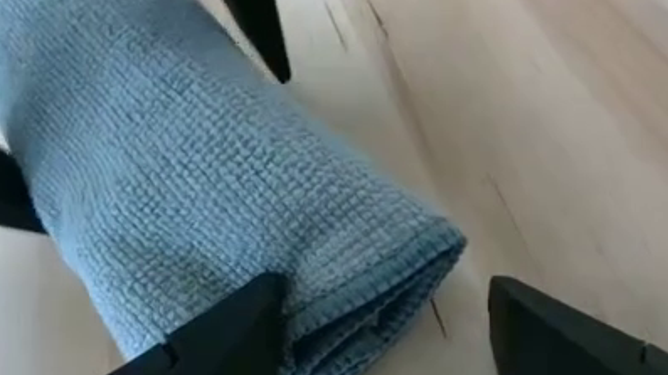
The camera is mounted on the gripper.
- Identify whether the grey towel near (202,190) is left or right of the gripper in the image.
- left
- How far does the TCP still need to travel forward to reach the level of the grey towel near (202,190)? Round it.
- 1 cm
